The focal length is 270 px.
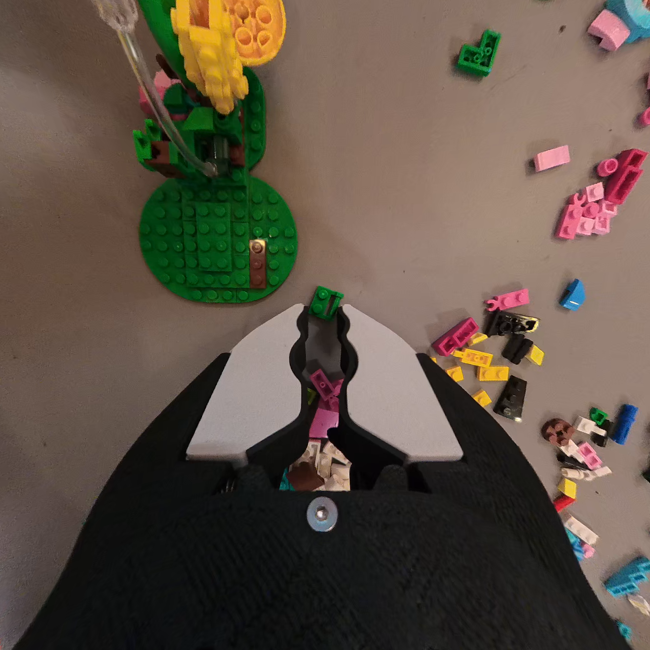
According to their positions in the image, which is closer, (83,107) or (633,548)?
(83,107)

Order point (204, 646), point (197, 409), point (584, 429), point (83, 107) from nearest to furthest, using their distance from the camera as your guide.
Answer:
point (204, 646) < point (197, 409) < point (83, 107) < point (584, 429)

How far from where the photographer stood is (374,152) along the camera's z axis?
0.14 m

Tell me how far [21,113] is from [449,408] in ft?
0.74

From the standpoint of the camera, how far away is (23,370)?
151 mm

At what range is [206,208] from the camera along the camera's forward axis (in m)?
0.13

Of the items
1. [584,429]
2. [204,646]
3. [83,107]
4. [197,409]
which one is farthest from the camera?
[584,429]

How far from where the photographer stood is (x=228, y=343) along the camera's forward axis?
0.498 feet

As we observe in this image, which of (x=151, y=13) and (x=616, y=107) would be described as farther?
(x=616, y=107)

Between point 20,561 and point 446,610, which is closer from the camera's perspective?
point 446,610

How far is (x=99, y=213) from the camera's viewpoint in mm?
139

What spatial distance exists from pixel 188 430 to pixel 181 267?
0.10 meters

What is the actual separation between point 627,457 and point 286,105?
28.0cm

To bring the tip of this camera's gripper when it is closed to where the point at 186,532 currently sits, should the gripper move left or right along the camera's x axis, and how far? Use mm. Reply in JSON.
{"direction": "left", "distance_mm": 24}

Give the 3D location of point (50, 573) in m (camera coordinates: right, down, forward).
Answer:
(-0.173, 0.157, 0.172)

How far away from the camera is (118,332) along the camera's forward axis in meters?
0.15

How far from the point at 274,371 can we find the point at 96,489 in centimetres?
16.5

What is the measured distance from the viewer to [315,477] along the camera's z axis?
0.501 ft

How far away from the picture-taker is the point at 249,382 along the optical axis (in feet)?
0.27

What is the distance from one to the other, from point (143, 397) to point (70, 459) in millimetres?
59

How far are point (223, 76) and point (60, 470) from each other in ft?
0.72

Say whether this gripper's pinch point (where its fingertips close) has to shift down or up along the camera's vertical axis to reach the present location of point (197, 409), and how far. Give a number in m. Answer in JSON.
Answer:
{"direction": "down", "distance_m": 0.031}

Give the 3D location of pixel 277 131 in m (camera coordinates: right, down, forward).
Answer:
(-0.023, -0.095, 0.134)

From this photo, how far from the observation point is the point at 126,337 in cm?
15.0

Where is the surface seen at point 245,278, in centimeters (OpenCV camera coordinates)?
(-4.0, -2.3, 13.8)

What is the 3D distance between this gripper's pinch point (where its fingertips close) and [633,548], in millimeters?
256

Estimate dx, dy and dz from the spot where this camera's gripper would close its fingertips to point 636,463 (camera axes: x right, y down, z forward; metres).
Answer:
(0.193, 0.093, 0.024)
